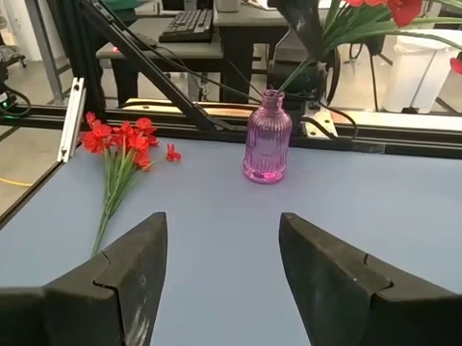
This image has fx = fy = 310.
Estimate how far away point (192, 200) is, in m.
0.433
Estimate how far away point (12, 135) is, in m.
2.511
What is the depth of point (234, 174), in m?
0.482
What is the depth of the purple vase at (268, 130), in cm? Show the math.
Actual size ≈ 13.6 cm
Endpoints: (262, 184), (274, 88)
Apparent size = √((274 - 262)² + (184 - 88)²) = 97 px
Depth = focal length · actual size / apparent size = 310 · 13.6 / 97 = 43.5 cm
